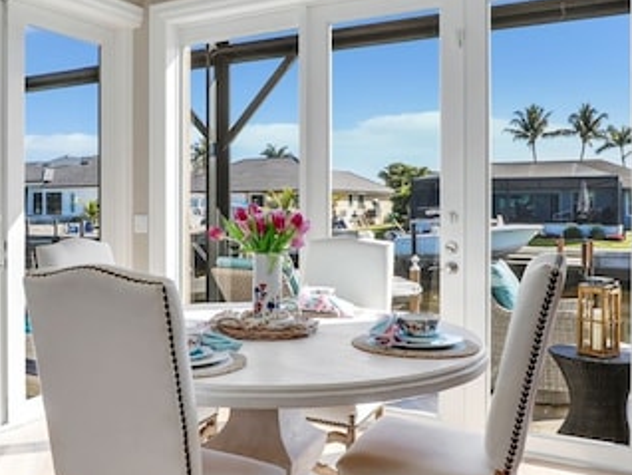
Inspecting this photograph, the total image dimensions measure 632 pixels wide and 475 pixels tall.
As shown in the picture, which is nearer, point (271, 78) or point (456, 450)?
point (456, 450)

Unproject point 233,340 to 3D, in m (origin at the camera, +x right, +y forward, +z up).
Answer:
(-0.26, 2.05, -0.31)

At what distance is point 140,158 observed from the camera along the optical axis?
13.2ft

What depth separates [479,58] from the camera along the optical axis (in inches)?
129

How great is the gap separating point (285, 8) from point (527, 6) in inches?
49.0

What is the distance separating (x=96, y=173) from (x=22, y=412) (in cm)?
141

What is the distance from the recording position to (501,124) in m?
3.29

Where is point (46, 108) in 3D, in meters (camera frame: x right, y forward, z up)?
(-1.48, 3.51, 0.71)

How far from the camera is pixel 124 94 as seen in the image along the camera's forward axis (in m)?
3.98

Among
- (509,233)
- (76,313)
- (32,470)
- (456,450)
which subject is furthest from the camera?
(509,233)

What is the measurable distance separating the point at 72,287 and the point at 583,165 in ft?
8.06

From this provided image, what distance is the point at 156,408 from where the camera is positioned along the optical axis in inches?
56.9

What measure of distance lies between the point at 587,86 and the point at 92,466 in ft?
8.64

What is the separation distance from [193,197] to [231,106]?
60 cm

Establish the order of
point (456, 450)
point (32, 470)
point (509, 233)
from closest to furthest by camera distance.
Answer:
point (456, 450) < point (32, 470) < point (509, 233)

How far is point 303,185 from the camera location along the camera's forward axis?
372cm

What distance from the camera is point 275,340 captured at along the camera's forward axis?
2.11 meters

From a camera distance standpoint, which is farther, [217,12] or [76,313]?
[217,12]

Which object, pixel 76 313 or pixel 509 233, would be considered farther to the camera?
pixel 509 233

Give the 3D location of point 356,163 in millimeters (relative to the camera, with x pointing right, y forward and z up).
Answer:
(196, 3598, 387)

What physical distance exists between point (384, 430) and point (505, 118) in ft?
5.70

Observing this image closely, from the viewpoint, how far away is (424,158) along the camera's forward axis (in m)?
3.43

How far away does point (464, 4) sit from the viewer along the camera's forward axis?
3.30 metres
